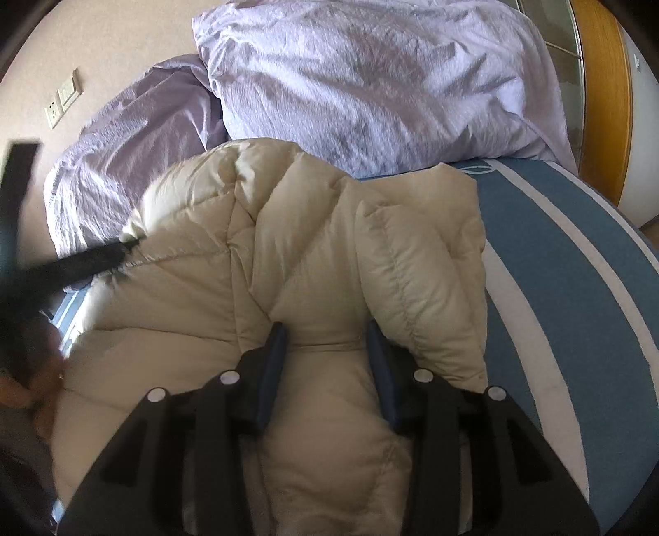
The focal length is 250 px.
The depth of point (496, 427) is 4.9 cm.
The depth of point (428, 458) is 4.5 cm.
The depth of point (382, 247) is 9.6 cm.
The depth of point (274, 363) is 9.1 cm.
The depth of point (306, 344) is 11.6 cm.
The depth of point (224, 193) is 12.9 cm.
